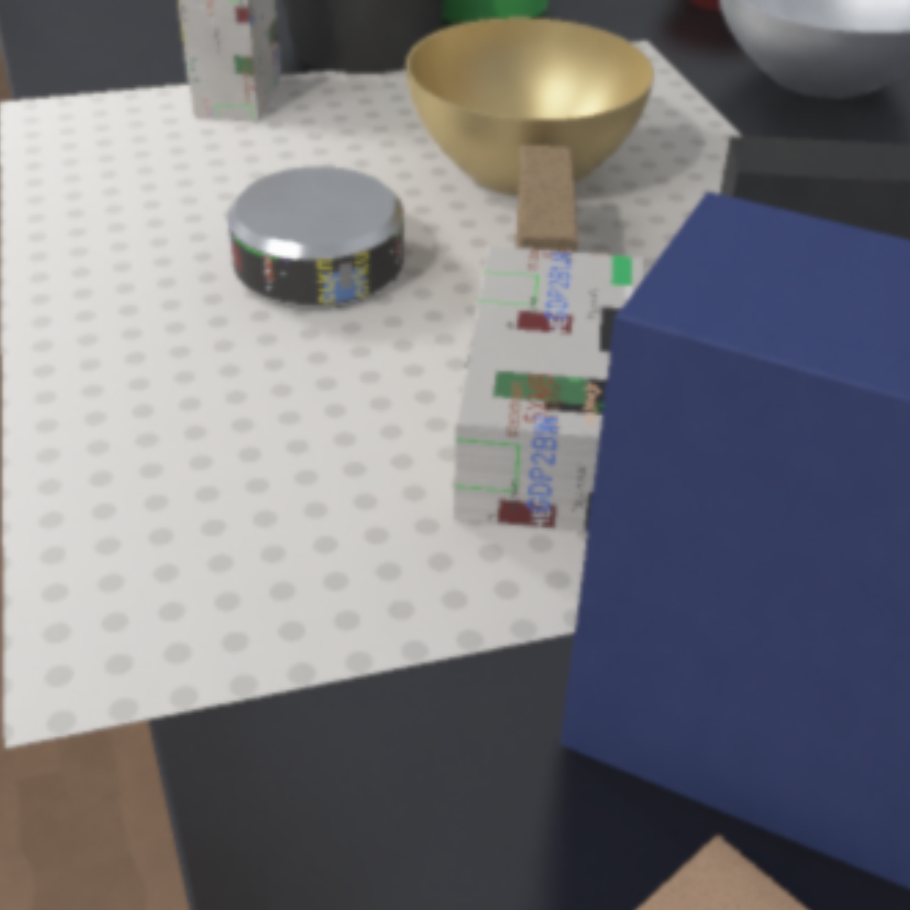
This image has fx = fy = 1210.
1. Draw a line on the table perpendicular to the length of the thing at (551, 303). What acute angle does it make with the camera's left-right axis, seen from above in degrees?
approximately 6°
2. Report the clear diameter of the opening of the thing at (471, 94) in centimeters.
approximately 13 centimeters
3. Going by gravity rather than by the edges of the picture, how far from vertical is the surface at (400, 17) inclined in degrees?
approximately 5°
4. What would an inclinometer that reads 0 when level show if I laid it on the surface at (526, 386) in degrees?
approximately 0°
